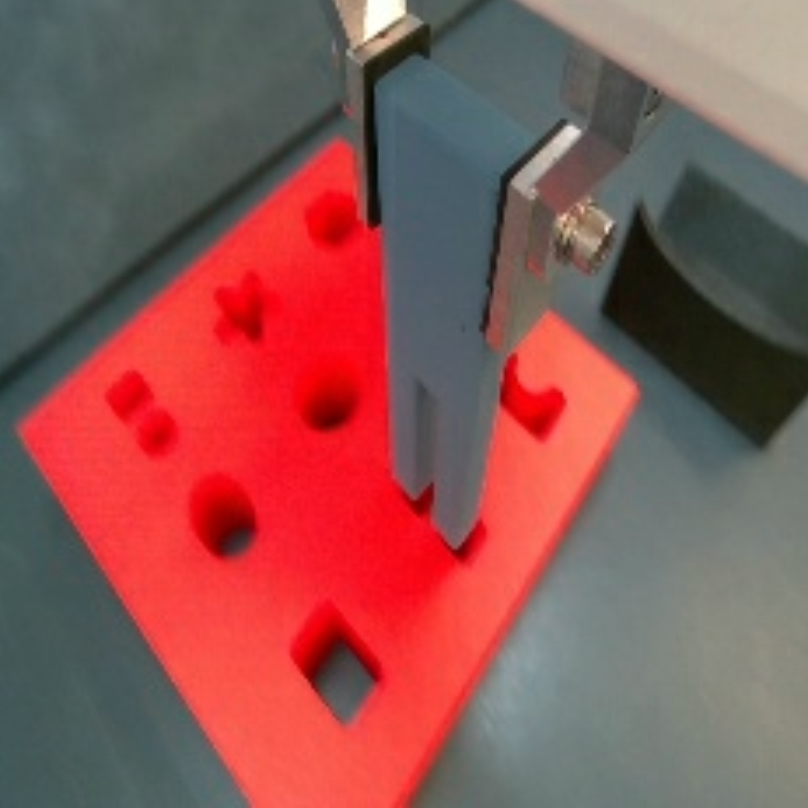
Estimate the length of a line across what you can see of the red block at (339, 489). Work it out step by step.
Physical span ~ 22.4 cm
Edges: (156, 306), (494, 645)
Span in pixels = sqrt((494 - 156)**2 + (645 - 306)**2) = 479 px
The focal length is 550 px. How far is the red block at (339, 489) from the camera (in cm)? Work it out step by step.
Distance = focal length * physical span / span in pixels = 550 * 22.4 / 479 = 25.7 cm
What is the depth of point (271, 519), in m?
0.26
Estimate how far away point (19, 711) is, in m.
0.26
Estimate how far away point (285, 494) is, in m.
0.26
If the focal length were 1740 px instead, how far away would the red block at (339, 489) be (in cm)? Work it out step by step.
Distance = focal length * physical span / span in pixels = 1740 * 22.4 / 479 = 81.4 cm
